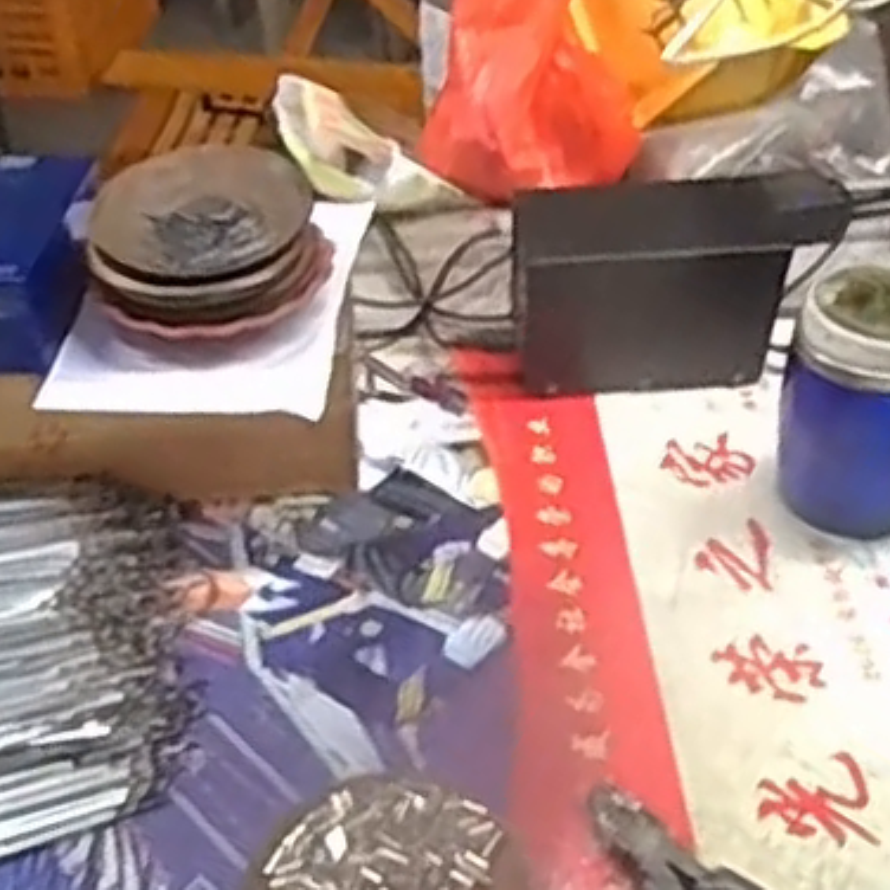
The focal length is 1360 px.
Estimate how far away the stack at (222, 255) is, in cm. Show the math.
Opposite edges: (84, 249), (331, 249)
Physical size ≈ 13.7 cm
Apparent size = 331 - 84 = 247 px
Depth = focal length × physical size / apparent size = 1360 × 13.7 / 247 = 75.4 cm
